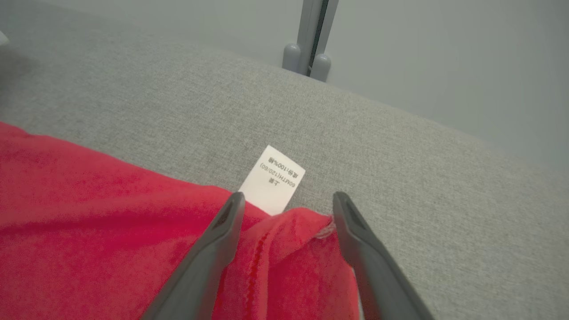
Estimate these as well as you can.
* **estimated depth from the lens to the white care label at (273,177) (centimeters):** 11.4
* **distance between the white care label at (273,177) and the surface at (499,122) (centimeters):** 56.4
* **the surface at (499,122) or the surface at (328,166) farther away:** surface at (499,122)
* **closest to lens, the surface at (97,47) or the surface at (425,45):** surface at (97,47)
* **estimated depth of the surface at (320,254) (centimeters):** 10.8
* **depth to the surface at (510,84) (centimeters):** 37.8
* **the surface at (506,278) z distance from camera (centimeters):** 12.1
